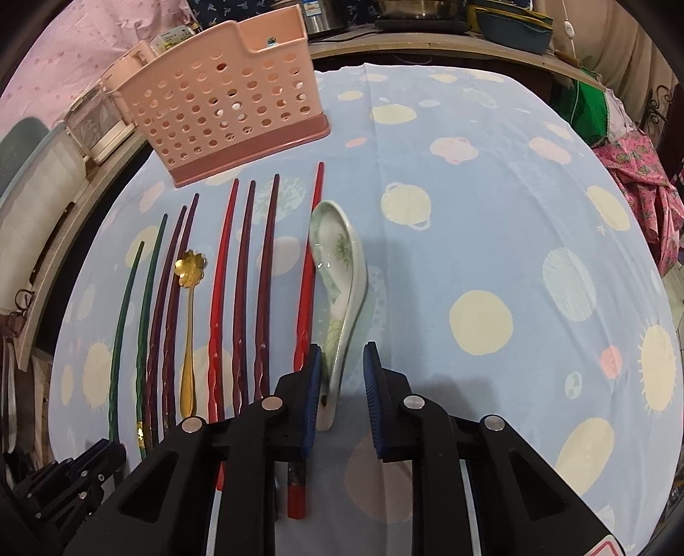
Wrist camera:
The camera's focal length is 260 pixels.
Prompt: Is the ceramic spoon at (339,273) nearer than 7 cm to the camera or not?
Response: no

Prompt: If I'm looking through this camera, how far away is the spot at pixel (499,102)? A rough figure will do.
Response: 23 cm

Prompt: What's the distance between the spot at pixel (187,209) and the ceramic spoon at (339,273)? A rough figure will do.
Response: 18 cm

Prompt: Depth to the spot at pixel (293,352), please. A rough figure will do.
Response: 13 cm

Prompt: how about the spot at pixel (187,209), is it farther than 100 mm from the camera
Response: yes

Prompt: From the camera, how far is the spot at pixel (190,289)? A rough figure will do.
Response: 17 cm

